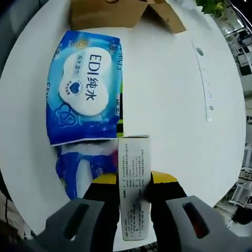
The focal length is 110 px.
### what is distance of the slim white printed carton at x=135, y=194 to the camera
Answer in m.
0.084 m

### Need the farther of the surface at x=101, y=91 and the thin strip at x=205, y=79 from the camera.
The thin strip at x=205, y=79

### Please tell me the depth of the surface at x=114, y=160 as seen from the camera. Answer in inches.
5.7 in

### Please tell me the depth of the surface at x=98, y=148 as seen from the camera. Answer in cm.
13.9 cm

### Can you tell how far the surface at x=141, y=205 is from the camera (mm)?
81 mm

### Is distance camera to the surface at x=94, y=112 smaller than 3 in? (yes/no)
No

